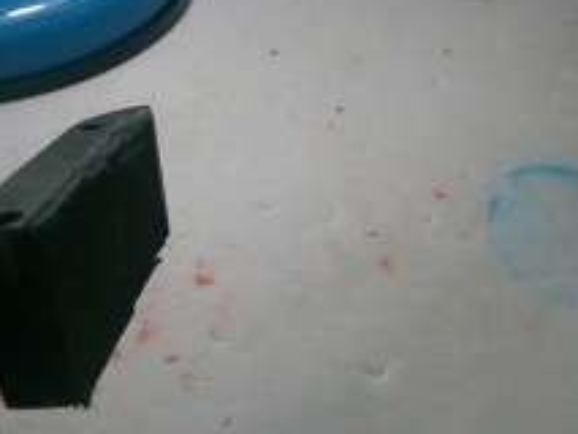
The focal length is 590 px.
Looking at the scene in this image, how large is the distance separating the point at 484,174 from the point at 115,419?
11.6cm

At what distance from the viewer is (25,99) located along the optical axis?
7.73 inches

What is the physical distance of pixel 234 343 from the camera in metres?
0.140

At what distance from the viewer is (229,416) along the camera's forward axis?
0.424 feet

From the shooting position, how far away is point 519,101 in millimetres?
191

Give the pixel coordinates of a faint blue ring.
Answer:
(554, 231)

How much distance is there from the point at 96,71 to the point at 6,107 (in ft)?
0.097

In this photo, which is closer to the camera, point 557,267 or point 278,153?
point 557,267

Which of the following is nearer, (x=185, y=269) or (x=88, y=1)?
(x=185, y=269)

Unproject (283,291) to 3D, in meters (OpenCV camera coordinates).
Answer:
(-0.001, 0.018, 0.148)

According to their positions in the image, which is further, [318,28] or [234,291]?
[318,28]

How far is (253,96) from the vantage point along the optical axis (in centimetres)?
19.6

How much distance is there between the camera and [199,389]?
0.133 m

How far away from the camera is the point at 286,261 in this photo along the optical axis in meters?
0.154

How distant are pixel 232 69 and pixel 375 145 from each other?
0.060 m

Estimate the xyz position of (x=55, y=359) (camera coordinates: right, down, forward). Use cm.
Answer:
(-2.8, 1.7, 7.5)

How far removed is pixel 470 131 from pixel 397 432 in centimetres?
9.9

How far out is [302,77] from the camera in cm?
20.2
